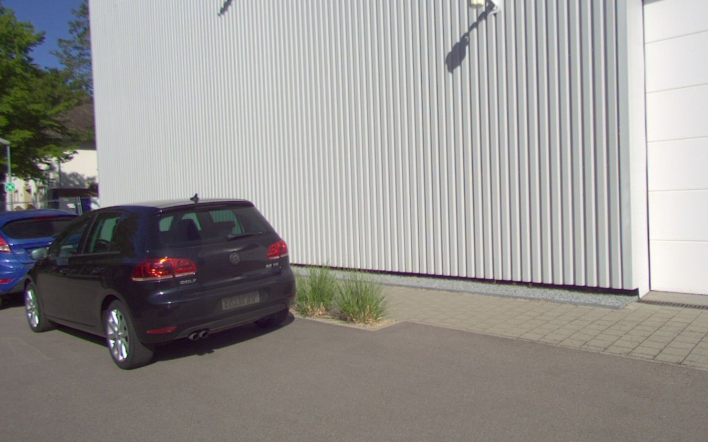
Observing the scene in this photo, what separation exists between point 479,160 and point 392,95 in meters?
1.97

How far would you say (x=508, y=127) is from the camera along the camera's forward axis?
6972 mm

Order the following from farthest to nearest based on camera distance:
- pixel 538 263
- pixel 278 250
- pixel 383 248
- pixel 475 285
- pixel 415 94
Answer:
pixel 383 248 > pixel 415 94 > pixel 475 285 > pixel 538 263 > pixel 278 250

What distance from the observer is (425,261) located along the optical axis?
8119 mm

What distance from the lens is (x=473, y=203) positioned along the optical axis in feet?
24.4

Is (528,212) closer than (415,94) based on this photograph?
Yes

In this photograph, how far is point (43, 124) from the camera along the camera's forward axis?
31505mm

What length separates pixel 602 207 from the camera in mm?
6164

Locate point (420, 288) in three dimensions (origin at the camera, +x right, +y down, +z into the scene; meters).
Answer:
(0.97, 0.95, 7.54)

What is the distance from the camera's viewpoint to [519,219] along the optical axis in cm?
694

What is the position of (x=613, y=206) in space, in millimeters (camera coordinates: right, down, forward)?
(3132, -165, 6084)

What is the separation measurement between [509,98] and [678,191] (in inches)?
95.1

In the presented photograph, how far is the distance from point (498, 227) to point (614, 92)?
2.27 m

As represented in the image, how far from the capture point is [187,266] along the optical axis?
4710 mm

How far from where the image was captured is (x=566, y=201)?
645cm

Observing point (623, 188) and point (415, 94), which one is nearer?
point (623, 188)

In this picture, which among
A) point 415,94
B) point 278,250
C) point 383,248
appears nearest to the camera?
point 278,250

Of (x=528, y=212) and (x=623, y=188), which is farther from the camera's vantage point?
(x=528, y=212)

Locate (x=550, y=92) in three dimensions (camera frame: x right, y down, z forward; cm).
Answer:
(254, -161, 655)

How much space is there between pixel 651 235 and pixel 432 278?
10.4 feet

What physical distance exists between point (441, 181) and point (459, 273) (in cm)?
137

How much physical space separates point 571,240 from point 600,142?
1240 millimetres

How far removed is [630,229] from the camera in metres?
5.90
